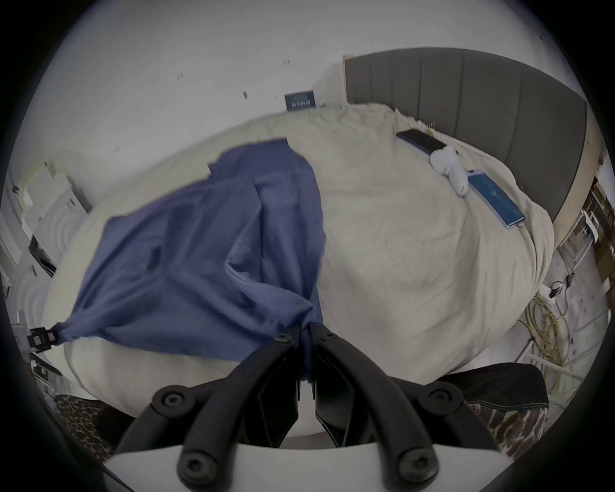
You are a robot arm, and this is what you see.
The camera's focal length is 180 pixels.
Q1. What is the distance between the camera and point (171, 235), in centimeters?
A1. It's 24.0 centimeters away.

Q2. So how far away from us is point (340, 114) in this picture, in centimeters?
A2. It's roughly 57.4 centimeters from the lens.

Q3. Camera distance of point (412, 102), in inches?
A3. About 15.8 inches from the camera.

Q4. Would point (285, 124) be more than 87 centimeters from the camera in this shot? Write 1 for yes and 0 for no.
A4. 0

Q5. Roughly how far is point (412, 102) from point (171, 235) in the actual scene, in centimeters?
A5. Straight line: 73.3 centimeters.

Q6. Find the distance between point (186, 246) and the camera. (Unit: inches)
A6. It's 8.7 inches away.

